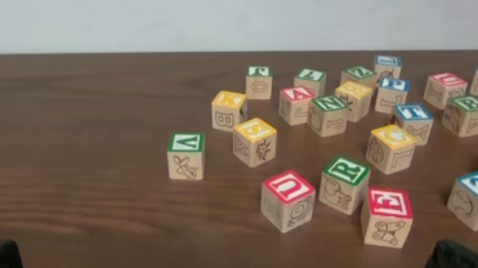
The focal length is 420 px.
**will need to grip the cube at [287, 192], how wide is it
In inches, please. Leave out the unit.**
1.8

